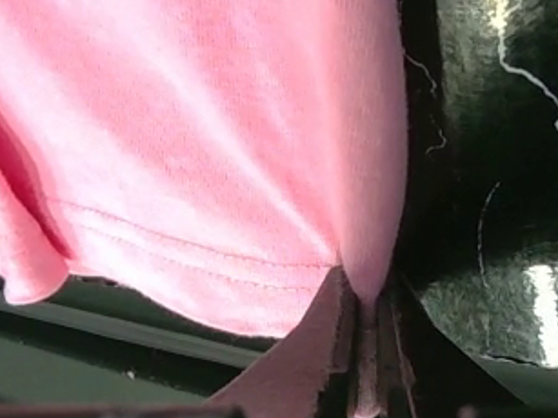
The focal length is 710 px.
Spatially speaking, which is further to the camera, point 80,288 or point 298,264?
point 80,288

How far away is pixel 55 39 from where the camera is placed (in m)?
0.159

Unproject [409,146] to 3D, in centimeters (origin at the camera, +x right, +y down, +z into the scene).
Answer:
(2.3, -1.1, 12.6)

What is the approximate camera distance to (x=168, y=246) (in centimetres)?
18.2

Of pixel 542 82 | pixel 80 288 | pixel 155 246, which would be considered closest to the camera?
pixel 542 82

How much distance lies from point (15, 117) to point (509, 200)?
0.410 ft

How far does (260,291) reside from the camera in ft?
0.552

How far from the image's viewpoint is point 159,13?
134 millimetres

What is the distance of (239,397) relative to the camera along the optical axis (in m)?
0.085

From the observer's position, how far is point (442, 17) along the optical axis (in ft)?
0.348

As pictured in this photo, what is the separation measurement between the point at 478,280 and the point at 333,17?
6.0cm

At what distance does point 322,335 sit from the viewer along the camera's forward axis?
107 mm

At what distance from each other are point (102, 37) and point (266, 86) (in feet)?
0.134

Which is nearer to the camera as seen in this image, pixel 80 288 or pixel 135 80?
pixel 135 80

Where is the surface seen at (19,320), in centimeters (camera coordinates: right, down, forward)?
(-10.0, 4.4, 29.4)

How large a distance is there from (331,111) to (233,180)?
38mm

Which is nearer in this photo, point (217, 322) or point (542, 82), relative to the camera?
point (542, 82)

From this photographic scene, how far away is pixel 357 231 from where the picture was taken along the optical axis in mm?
130

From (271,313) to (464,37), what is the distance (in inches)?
3.43

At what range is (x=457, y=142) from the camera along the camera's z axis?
0.119 m

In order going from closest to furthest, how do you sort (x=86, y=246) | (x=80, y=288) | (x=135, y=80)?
(x=135, y=80) < (x=86, y=246) < (x=80, y=288)

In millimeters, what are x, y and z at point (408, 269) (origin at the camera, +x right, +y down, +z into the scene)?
(27, 13, 146)

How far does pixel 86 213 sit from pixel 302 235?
0.074 meters
